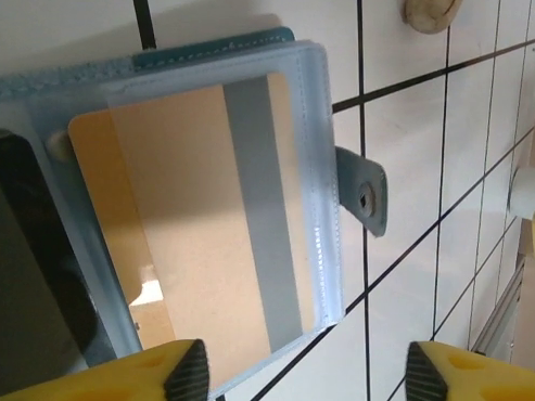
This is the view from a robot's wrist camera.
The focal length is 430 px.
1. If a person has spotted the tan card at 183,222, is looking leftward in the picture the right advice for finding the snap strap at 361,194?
no
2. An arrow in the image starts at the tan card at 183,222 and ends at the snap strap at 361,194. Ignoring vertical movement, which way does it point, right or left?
right
